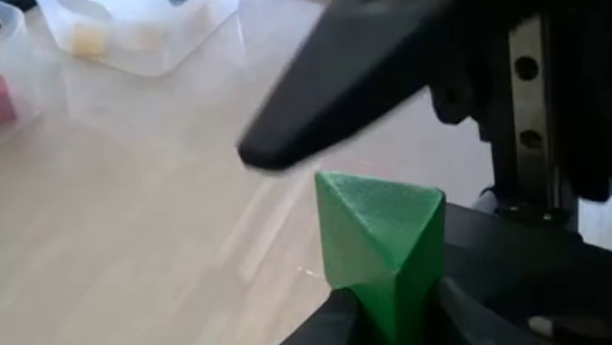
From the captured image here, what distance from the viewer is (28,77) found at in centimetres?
43.0

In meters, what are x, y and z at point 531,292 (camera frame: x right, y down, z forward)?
(0.056, 0.030, 0.121)

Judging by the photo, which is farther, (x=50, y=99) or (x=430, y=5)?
(x=50, y=99)

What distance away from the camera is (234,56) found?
52.9 centimetres

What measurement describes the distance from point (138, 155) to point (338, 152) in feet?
0.545

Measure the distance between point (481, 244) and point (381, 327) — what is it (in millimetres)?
60

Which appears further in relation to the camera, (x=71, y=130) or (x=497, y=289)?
(x=71, y=130)

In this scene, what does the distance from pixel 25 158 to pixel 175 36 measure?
6.85 inches

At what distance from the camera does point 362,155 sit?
1.450 ft

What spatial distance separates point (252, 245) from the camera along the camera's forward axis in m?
0.362

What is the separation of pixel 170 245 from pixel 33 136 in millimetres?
165

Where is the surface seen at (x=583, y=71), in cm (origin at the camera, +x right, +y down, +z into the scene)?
(6.8, -2.5, 12.3)

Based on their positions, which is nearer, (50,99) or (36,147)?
(36,147)

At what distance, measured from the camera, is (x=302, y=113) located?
85 mm

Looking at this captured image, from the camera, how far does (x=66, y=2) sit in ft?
1.562

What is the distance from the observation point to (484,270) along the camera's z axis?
129 millimetres

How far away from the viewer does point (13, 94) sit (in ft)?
1.371

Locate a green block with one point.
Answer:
(381,252)
